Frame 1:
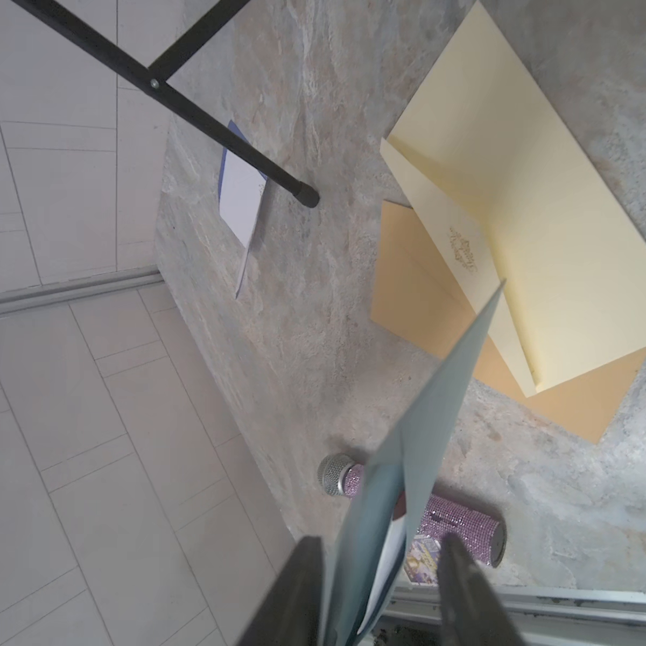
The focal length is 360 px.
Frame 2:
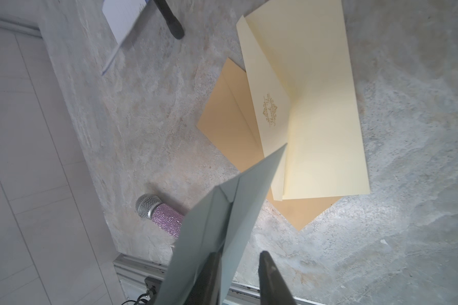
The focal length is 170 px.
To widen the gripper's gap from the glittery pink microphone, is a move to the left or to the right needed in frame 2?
right

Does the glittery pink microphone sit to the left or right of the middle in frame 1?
right

